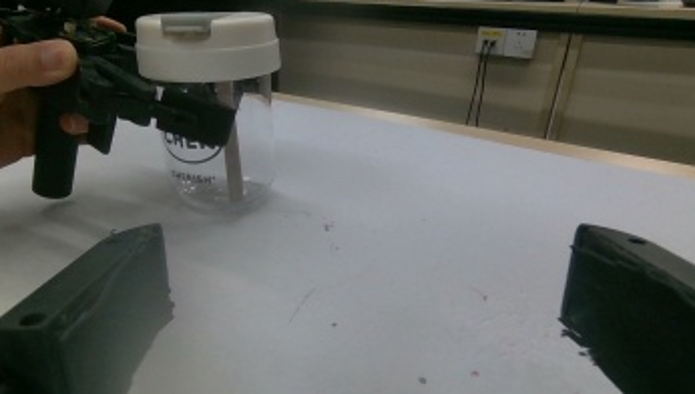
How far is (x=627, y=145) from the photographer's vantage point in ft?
4.533

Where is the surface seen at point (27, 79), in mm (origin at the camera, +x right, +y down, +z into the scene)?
(-156, -57, 206)

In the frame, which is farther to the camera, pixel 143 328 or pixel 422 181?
pixel 422 181

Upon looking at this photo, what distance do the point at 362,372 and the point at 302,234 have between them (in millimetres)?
111

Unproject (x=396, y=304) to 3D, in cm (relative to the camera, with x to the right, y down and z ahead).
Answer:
(2.4, 5.2, 21.1)

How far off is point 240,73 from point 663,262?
0.694ft

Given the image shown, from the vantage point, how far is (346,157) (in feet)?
1.259

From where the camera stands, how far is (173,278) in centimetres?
22.3

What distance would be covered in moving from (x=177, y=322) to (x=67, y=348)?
0.146 m

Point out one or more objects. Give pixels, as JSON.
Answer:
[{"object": "clear jar", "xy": [215, 157]}]

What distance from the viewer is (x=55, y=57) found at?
7.97 inches

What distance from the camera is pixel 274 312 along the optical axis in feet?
0.665

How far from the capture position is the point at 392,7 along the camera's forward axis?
4.912ft

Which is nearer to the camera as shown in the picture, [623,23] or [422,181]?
[422,181]

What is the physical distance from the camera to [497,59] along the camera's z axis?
143.9 centimetres

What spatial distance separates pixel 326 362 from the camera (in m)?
0.177

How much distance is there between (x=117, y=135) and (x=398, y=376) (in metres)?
0.374

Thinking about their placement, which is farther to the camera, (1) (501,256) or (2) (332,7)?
(2) (332,7)
